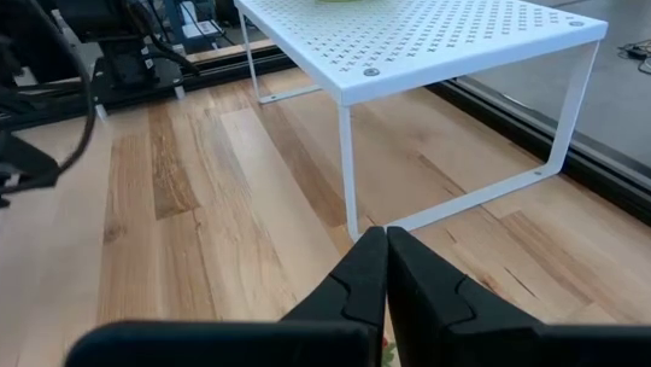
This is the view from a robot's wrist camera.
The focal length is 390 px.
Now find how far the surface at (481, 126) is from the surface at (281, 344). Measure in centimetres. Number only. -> 44.5
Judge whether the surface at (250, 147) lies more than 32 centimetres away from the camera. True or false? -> true
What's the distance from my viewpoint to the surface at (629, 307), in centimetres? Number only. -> 23.9
